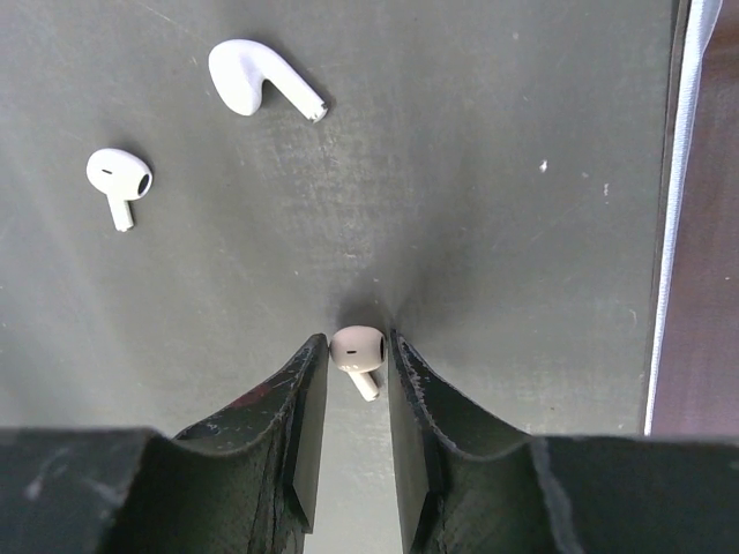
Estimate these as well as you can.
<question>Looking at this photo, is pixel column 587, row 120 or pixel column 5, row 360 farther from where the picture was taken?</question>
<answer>It's pixel column 5, row 360.</answer>
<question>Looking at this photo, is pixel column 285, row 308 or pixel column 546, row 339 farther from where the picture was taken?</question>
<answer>It's pixel column 285, row 308.</answer>
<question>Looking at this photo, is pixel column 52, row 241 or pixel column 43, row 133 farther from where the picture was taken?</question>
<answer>It's pixel column 52, row 241.</answer>
